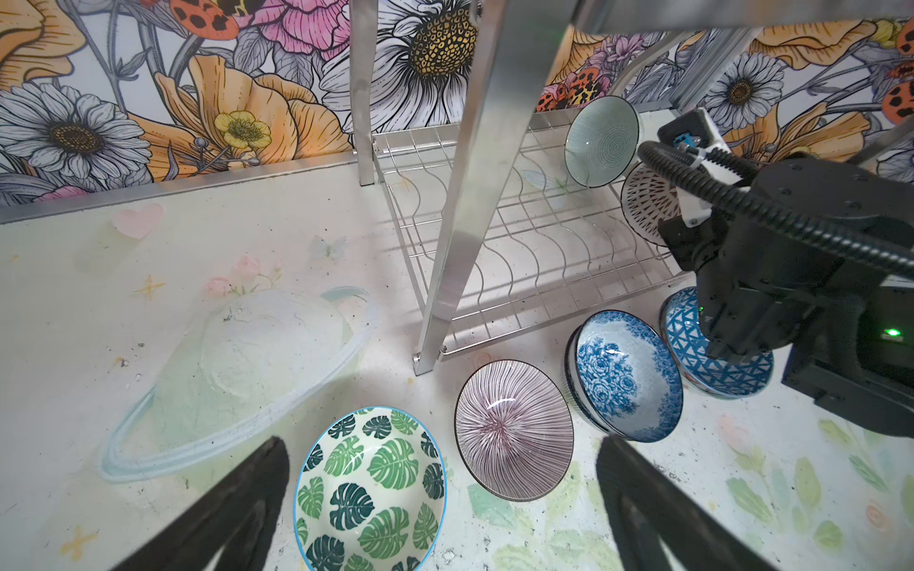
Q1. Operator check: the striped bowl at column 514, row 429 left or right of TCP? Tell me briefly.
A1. I'd say right.

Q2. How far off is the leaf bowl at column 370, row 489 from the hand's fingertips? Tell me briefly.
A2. The gap is 25.6 centimetres.

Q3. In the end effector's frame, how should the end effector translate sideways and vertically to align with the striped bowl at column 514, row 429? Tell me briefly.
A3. You'd move 7.6 centimetres to the right and 19.9 centimetres down.

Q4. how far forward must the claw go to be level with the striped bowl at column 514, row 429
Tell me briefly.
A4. Looks like 17.1 centimetres.

